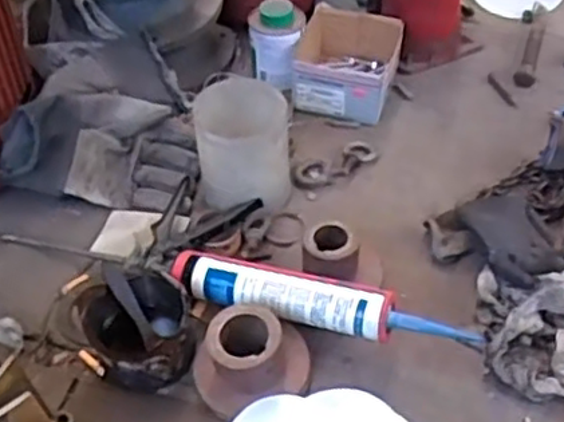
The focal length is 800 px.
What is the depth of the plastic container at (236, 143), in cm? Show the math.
Opposite edges: (229, 77), (229, 209)
Actual size ≈ 16.7 cm
Size in the image = 209 - 77 = 132 px
Distance from the camera = focal length × actual size / size in the image = 800 × 16.7 / 132 = 101.2 cm
